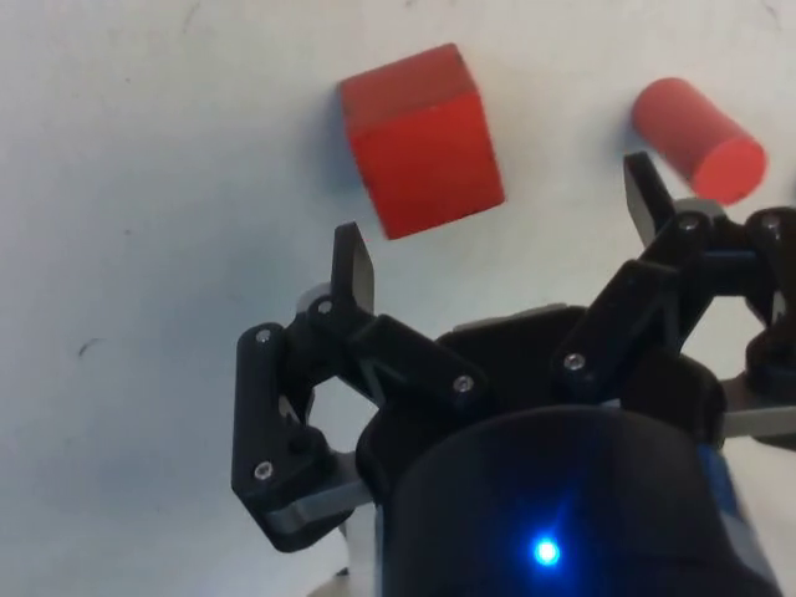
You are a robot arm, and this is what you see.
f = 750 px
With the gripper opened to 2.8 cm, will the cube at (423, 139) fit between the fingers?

No.

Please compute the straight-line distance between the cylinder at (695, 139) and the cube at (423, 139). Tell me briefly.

Estimated: 10.1 cm.

